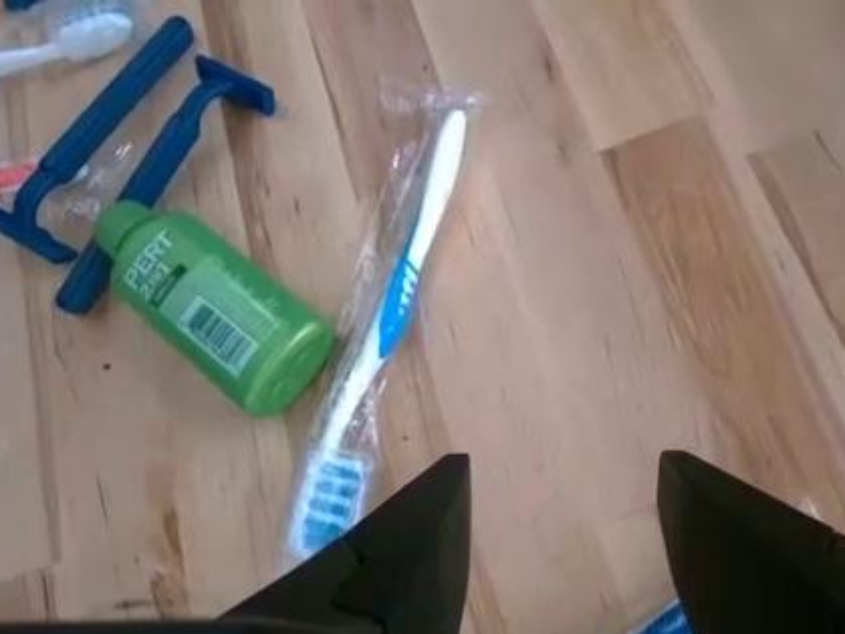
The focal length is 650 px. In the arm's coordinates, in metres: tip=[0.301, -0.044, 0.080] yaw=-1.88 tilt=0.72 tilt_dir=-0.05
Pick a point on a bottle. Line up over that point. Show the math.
Bottle: pixel (208, 303)
Spot straight below the gripper: (615, 522)
Gap right in the image ≈ -0.125 m
Gap up in the image ≈ 0.067 m
Image right, in the arm's axes = (cos(yaw), sin(yaw)) = (cos(-1.88), sin(-1.88)) = (-0.304, -0.953)
Image up, in the arm's axes = (-sin(yaw), cos(yaw)) = (0.953, -0.304)
Move = gap right × image right + gap up × image up = -0.125 × (-0.304, -0.953) + 0.067 × (0.953, -0.304) = (0.102, 0.099) m
Target = tip + move = (0.301, -0.044) + (0.102, 0.099) = (0.403, 0.055) m
Distance to move = √(0.102² + 0.099²) = 0.142 m
Lined up before the move (within 0.02 m)? 0.142 ≥ 0.02, so no
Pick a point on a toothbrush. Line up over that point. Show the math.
Toothbrush: pixel (394, 307)
Spot straight below the gripper: (615, 522)
Gap right in the image ≈ -0.068 m
Gap up in the image ≈ 0.068 m
Image right, in the arm's axes = (cos(yaw), sin(yaw)) = (cos(-1.88), sin(-1.88)) = (-0.304, -0.953)
Image up, in the arm's axes = (-sin(yaw), cos(yaw)) = (0.953, -0.304)
Move = gap right × image right + gap up × image up = -0.068 × (-0.304, -0.953) + 0.068 × (0.953, -0.304) = (0.085, 0.044) m
Target = tip + move = (0.301, -0.044) + (0.085, 0.044) = (0.386, 0.000) m
Distance to move = √(0.085² + 0.044²) = 0.096 m
Lined up before the move (within 0.02 m)? 0.096 ≥ 0.02, so no
